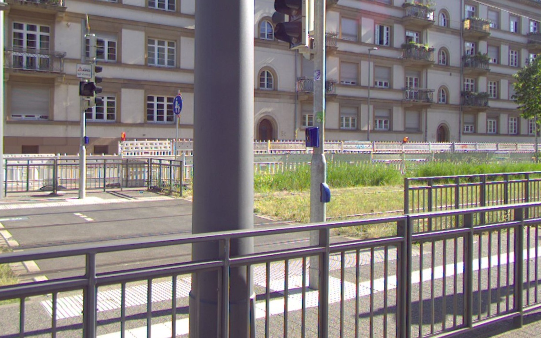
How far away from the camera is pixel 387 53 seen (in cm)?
3777

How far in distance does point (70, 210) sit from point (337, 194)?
22.9 feet

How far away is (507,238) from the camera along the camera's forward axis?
25.6 feet

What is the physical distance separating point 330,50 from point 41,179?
2395 cm

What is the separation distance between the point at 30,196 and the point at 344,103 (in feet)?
90.4

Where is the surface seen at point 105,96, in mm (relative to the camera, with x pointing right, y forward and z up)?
(-9006, 24449, 3783)

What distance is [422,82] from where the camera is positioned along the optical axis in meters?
40.7

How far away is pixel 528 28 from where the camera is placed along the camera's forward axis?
51152 millimetres

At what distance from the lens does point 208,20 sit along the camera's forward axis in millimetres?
2411

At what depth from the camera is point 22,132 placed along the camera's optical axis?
857 inches

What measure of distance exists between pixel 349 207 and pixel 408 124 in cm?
3107

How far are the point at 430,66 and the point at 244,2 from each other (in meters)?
41.7

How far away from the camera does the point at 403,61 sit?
38805 mm

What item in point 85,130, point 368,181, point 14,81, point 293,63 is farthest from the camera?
point 293,63

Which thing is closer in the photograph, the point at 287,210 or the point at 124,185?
the point at 287,210

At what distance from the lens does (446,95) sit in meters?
42.9

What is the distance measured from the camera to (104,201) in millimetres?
10871

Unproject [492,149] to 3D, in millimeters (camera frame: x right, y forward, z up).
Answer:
(11457, 26437, 1070)

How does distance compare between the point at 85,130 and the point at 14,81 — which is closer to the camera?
the point at 14,81

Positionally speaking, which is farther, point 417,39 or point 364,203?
point 417,39

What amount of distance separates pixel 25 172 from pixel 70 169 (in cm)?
137

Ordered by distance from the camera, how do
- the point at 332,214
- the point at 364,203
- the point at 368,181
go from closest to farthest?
1. the point at 332,214
2. the point at 364,203
3. the point at 368,181

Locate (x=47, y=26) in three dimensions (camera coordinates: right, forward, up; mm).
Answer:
(-11308, 22218, 6941)
